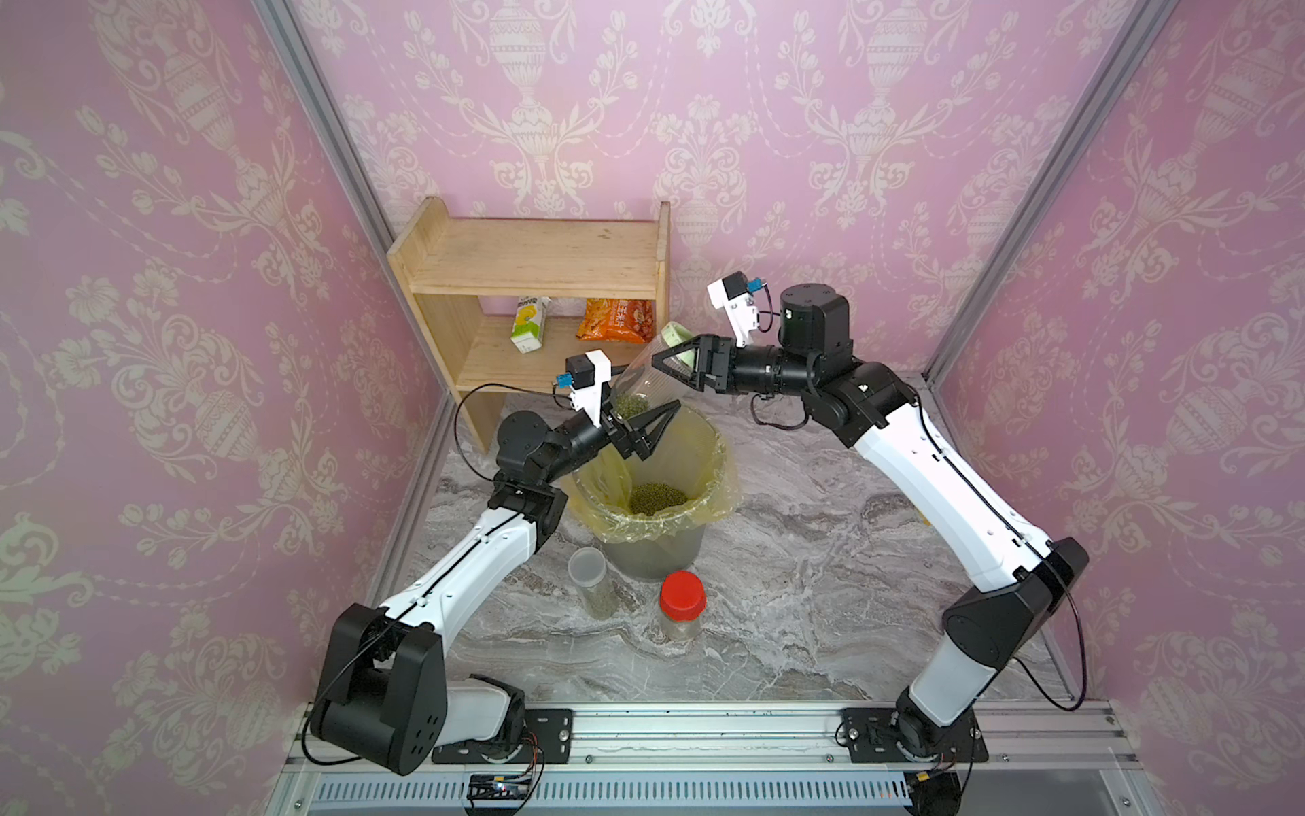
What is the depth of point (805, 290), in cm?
54.2
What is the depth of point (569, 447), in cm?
63.9
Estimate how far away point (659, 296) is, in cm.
74.7
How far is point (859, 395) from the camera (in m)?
0.504
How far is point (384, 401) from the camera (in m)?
0.998
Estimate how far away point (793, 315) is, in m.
0.527
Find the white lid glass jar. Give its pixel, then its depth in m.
(587, 565), 0.744 m
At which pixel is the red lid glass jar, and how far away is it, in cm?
(683, 596), 76.1 cm
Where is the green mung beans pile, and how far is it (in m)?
(644, 498), 0.973 m
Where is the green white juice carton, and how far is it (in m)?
(530, 313), 0.971 m
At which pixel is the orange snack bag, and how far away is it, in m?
(601, 319), 0.972 m
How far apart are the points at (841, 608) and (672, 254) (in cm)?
73.2
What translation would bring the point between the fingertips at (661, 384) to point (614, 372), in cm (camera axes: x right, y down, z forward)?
-6.4, -1.6, 0.5
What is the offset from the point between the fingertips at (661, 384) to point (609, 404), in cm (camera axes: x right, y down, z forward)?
-6.8, 2.8, -3.1
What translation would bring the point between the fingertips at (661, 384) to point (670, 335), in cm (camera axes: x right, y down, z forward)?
1.1, -5.5, -6.6
